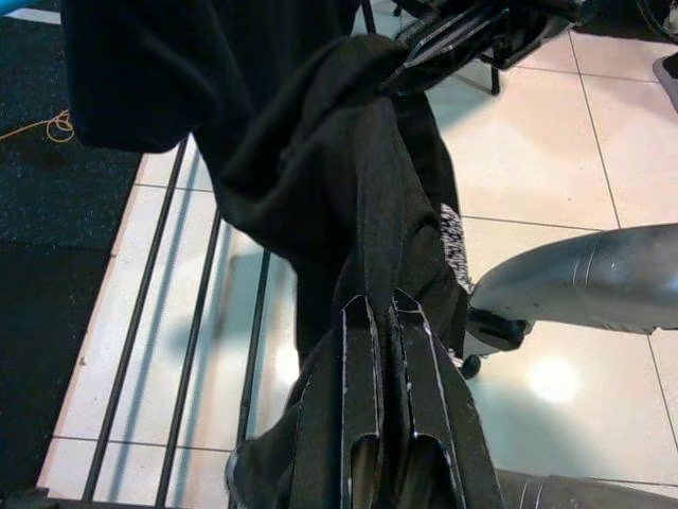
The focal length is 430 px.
The 3D distance between the spot at pixel (245,319) and the spot at pixel (168,315) comes to 153mm.
Taking the spot at pixel (92,484) as the reference, the spot at pixel (11,123) is farther away by 261mm.
The distance of the spot at pixel (298,124) from the spot at pixel (1,118) is about 1105mm.
